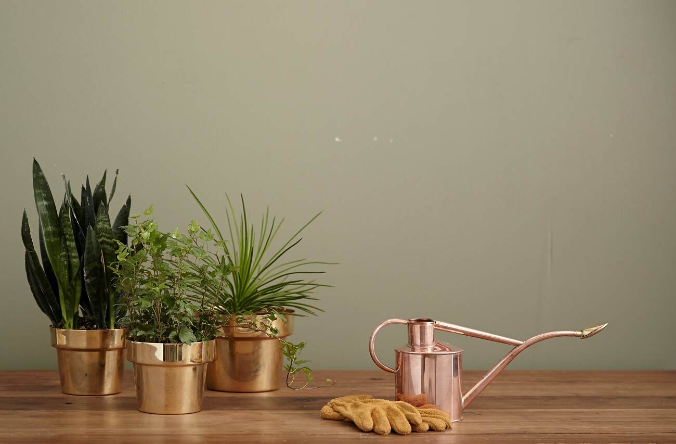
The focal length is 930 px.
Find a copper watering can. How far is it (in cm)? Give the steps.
Position in the image: (445, 363)
Opposite edges: (376, 365), (606, 324)
Size in pixels = sqrt((606 - 376)**2 + (365 - 324)**2) = 234 px
Physical size ~ 36.7 cm
Distance from the camera = focal length * physical size / size in pixels = 930 * 36.7 / 234 = 145.9 cm
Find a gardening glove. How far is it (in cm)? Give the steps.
Position in the image: (425, 410)
Opposite edges: (323, 407), (450, 421)
Size in pixels = sqrt((450 - 323)**2 + (421 - 407)**2) = 128 px
Physical size ~ 19.6 cm
Distance from the camera = focal length * physical size / size in pixels = 930 * 19.6 / 128 = 142.4 cm
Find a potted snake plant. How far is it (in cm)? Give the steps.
Position in the image: (78, 283)
Opposite edges: (63, 177), (92, 392)
Size in pixels = sqrt((92 - 63)**2 + (392 - 177)**2) = 217 px
Physical size ~ 36.9 cm
Distance from the camera = focal length * physical size / size in pixels = 930 * 36.9 / 217 = 158.1 cm
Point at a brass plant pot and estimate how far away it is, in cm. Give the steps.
Position in the image: (248, 358)
Opposite edges: (210, 389), (294, 317)
Size in pixels = sqrt((294 - 210)**2 + (389 - 317)**2) = 111 px
Physical size ~ 19.4 cm
Distance from the camera = focal length * physical size / size in pixels = 930 * 19.4 / 111 = 162.5 cm
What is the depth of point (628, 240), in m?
2.005
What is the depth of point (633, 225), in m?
2.007
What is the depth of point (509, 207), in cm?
199.1
